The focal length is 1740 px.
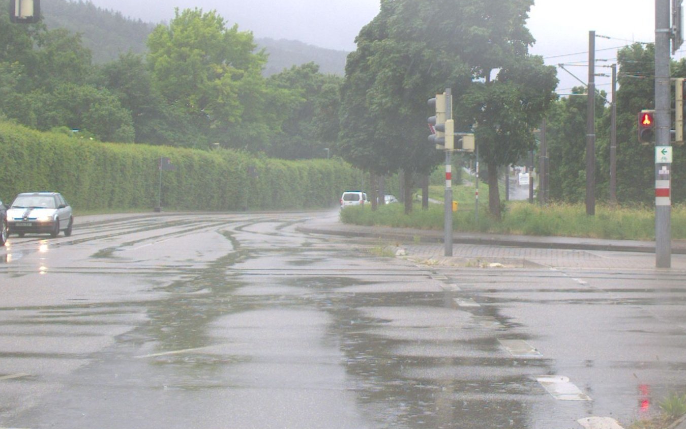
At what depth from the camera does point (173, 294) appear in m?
22.6

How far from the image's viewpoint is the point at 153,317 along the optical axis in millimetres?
18881

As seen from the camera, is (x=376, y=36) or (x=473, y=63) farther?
(x=376, y=36)

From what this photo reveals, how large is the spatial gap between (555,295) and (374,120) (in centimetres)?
4126

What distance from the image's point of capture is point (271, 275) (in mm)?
27695

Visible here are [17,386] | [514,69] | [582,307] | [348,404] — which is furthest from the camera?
[514,69]

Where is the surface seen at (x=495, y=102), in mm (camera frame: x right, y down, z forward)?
(4534, -3311, 51906)

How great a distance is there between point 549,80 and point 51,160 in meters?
32.9

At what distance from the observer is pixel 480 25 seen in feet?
171

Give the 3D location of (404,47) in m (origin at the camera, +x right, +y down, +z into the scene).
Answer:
(1.87, -5.06, 52.93)

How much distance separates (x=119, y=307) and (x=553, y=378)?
8175mm

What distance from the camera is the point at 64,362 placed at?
14157mm

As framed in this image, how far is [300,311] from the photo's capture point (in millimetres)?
19779

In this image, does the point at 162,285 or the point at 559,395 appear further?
the point at 162,285

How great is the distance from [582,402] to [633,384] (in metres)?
1.46

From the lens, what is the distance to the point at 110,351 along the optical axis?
15.4 meters

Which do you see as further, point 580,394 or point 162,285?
point 162,285

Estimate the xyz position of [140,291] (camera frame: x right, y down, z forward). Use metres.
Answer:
(-2.71, 1.02, 23.31)

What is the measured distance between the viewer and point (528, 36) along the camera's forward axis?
53943 mm

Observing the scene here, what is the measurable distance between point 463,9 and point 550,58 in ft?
10.0

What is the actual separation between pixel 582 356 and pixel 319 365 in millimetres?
2423

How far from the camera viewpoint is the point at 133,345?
1554 centimetres

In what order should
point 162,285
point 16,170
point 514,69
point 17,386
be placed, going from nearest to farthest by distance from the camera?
point 17,386 < point 162,285 < point 514,69 < point 16,170
